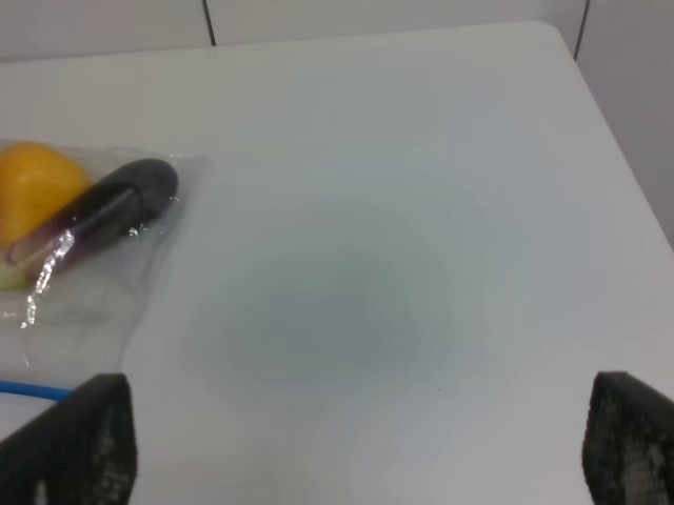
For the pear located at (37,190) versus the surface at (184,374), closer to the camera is the surface at (184,374).
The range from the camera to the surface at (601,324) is 40.0 centimeters.
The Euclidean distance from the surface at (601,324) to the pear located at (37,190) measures 39.6 centimeters.
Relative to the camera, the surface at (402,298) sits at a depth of 42.1 centimeters.
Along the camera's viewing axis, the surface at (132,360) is 39.8 centimeters out.
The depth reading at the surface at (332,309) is 41.6 centimeters.
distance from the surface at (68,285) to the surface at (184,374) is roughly 11.6 centimeters
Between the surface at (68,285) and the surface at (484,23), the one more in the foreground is the surface at (68,285).
